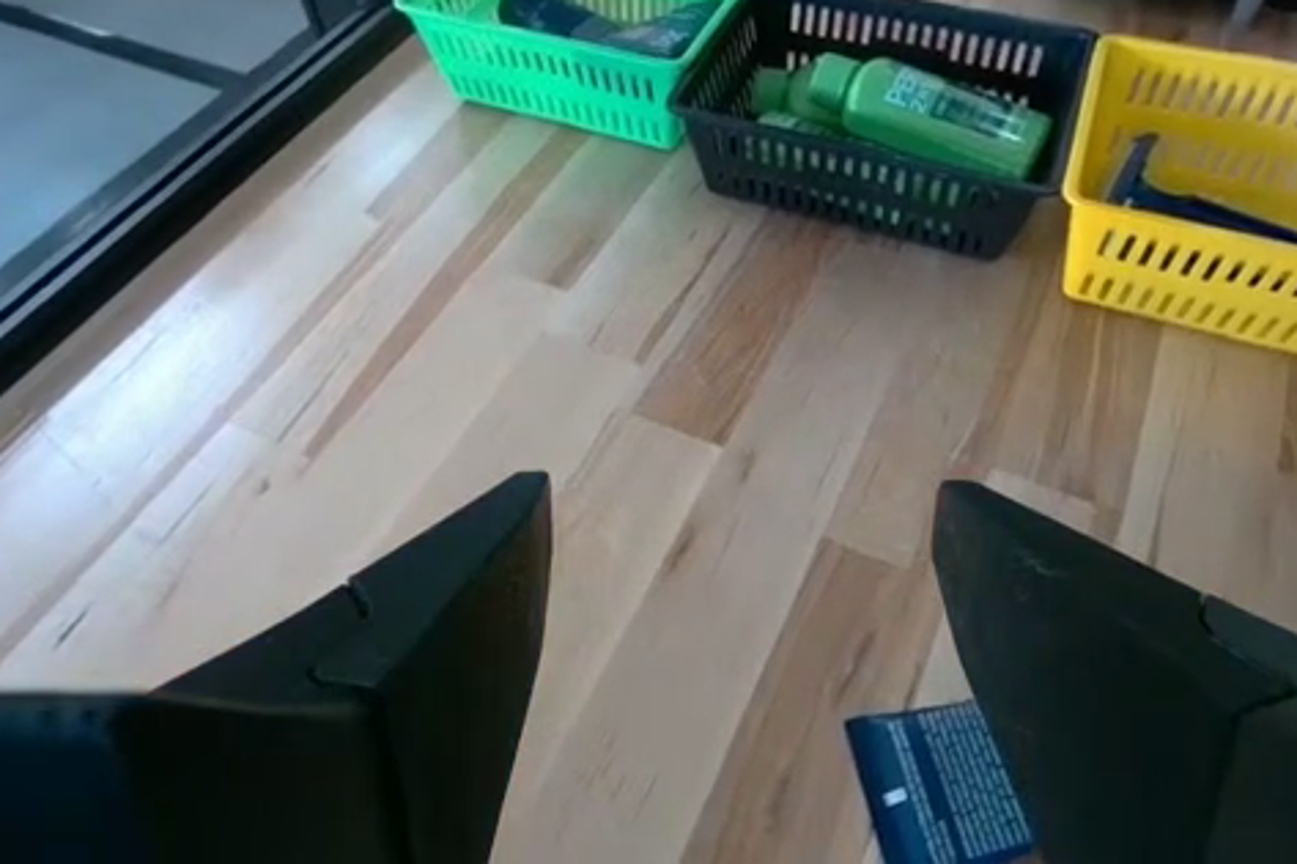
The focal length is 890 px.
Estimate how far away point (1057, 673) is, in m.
0.079
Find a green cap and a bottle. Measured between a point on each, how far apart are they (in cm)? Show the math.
Green cap: at (832, 69), depth ≈ 38.2 cm
Bottle: at (911, 111), depth ≈ 36.2 cm
Offset in the image plane ≈ 3.7 cm
Depth offset = 38.2 - 36.2 = 2.0 cm
Straight-line distance = sqrt(offset in the image plane^2 + depth offset^2) = sqrt(3.7^2 + 2.0^2) = 4.2 cm
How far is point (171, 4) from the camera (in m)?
2.244
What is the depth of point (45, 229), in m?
1.698
